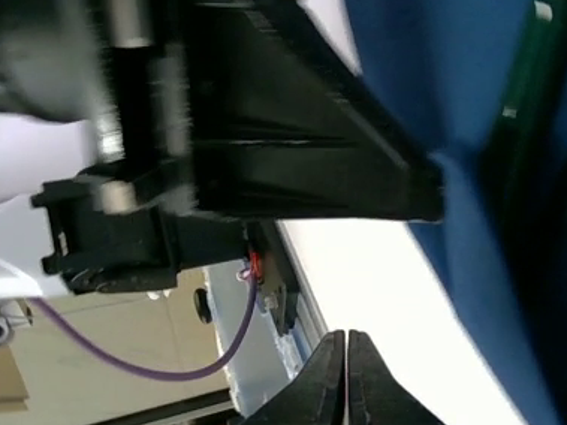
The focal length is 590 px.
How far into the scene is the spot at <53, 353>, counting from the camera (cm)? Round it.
284 cm or so.
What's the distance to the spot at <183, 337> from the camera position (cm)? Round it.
About 300 cm.
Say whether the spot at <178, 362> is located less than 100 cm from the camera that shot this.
No
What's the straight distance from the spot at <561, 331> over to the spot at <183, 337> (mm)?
About 2977 mm, straight-line.
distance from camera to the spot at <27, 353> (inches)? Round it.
Around 110 in.
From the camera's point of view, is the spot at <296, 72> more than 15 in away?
No
